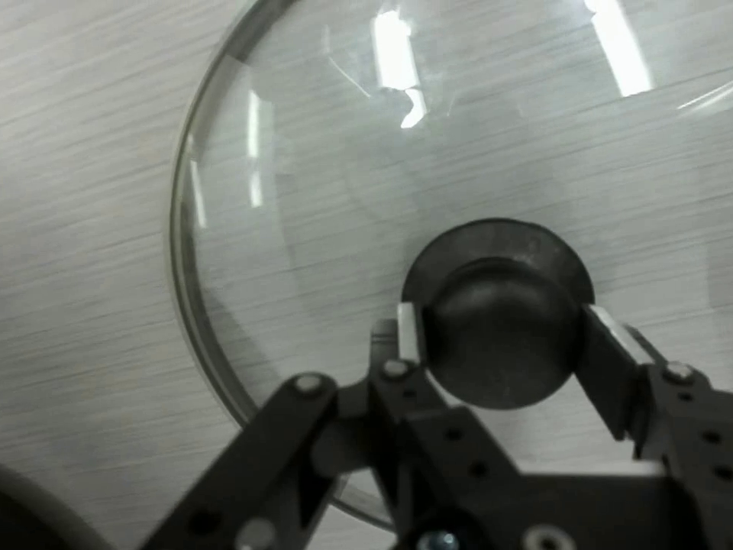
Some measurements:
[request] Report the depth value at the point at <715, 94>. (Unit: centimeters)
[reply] 18.2 cm.
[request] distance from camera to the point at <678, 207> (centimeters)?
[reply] 19.6 cm.
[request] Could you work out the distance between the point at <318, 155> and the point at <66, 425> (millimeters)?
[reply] 192 mm.
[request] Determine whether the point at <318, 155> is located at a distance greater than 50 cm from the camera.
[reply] Nope.
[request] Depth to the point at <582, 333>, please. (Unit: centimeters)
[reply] 16.1 cm.
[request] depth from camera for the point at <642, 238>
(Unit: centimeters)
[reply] 20.3 cm.
